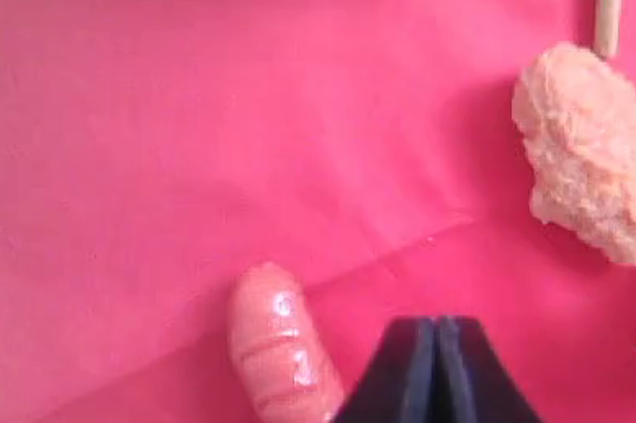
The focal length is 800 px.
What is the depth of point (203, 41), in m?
0.246
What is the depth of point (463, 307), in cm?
25.4
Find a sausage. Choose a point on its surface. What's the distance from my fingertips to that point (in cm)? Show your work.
Where the fingertips would meet: pixel (444, 375), depth ≈ 12.0 cm
Sausage: pixel (282, 361), depth ≈ 23.7 cm
Ahead = object depth − fingertip depth = 23.7 − 12.0 = 11.7 cm
Right of the fingertips ≈ -4.6 cm
Down from the fingertips ≈ 2.7 cm
Total distance = √(ahead² + right² + down²) = √(11.7² + (-4.6)² + 2.7²) = 12.9 cm
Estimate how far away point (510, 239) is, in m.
0.250
